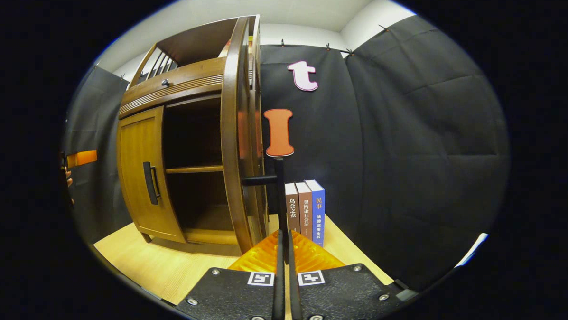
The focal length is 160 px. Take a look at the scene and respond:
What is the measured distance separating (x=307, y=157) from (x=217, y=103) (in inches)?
25.47

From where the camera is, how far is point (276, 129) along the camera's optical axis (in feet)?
2.967

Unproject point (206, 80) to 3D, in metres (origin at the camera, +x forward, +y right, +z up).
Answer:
(0.353, -0.229, 0.270)

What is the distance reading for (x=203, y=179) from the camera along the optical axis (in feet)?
2.479

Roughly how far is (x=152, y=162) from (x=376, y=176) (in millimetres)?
1113

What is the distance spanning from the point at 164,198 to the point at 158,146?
190 millimetres

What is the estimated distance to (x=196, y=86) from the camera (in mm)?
349

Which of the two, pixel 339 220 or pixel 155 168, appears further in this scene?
pixel 339 220

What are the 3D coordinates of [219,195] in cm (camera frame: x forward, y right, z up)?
(76.2, -35.1, -22.1)

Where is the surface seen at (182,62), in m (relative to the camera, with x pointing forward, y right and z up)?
(0.679, -0.722, 0.802)

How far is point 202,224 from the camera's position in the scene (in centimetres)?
52.4

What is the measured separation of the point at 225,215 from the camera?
0.639 m

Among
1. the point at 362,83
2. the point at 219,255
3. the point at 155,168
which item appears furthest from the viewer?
the point at 362,83

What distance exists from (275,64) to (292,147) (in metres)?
0.726

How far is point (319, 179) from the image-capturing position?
37.01 inches

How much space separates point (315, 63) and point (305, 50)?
19.5cm

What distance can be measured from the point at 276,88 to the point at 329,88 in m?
0.378

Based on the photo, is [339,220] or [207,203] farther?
[339,220]

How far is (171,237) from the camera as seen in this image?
383mm

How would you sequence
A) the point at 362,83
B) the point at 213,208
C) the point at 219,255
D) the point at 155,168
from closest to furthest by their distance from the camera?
the point at 155,168 < the point at 219,255 < the point at 213,208 < the point at 362,83

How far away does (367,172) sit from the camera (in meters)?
0.902

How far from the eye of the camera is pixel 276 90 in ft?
3.001

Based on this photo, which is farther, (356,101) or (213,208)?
(356,101)
